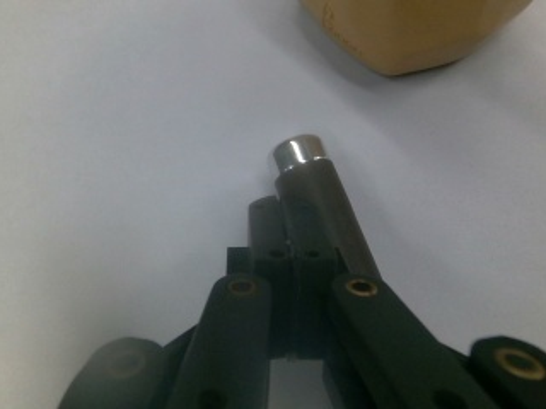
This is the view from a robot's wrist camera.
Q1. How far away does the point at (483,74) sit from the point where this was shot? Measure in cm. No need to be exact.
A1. Its depth is about 14 centimeters.

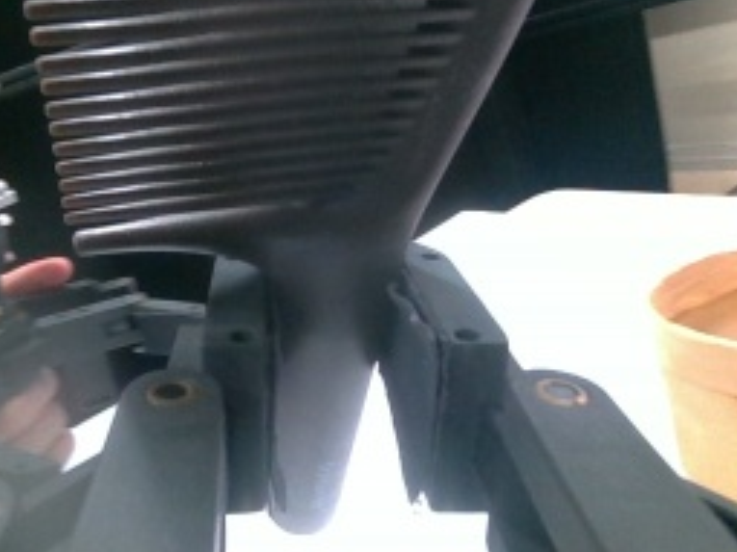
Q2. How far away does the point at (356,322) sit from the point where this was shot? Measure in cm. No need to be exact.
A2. Its depth is about 9 centimeters.

